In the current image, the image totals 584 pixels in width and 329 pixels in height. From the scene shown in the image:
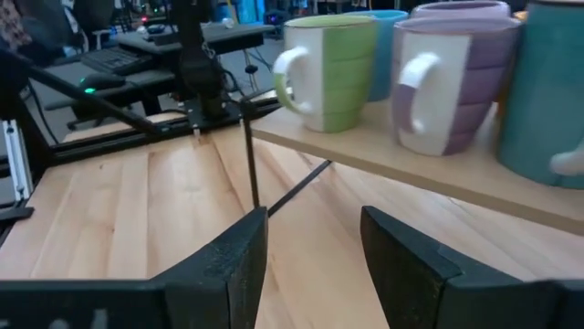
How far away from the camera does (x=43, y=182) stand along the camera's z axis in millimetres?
557

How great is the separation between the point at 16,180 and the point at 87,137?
0.179 metres

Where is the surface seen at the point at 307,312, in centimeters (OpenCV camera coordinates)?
(1.9, 14.9, 30.1)

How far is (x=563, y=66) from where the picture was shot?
0.181 m

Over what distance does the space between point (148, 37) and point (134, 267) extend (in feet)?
3.205

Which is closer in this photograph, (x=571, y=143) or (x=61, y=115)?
(x=571, y=143)

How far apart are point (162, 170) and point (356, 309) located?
1.407 feet

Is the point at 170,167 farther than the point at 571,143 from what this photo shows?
Yes

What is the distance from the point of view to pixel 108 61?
101.9cm

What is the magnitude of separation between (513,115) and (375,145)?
109mm

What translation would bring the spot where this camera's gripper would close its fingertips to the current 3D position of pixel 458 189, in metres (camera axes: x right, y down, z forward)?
(0.119, -0.001, 0.116)

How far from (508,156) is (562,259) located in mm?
200

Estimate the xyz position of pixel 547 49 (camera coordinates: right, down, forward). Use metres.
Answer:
(0.164, -0.074, 0.185)

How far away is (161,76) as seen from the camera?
926 millimetres

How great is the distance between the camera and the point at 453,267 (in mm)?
62

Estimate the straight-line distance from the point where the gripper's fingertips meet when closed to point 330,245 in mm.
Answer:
280

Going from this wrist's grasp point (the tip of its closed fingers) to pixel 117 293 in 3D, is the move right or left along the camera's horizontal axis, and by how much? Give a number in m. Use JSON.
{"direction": "left", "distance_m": 0.031}

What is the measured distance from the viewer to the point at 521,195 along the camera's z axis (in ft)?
0.691

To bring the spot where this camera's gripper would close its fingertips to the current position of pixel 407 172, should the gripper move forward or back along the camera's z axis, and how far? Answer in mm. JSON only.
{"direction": "forward", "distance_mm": 136}

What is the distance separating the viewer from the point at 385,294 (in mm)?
86

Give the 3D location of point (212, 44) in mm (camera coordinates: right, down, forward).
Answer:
(-274, -432, 1043)

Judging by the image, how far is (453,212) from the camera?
406 mm

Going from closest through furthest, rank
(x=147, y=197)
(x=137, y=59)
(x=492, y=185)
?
(x=492, y=185) < (x=147, y=197) < (x=137, y=59)

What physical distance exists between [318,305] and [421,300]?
0.866 ft

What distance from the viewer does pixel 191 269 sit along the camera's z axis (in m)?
0.061

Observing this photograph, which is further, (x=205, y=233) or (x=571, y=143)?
(x=205, y=233)

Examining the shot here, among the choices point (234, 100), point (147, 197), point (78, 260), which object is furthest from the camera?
point (234, 100)
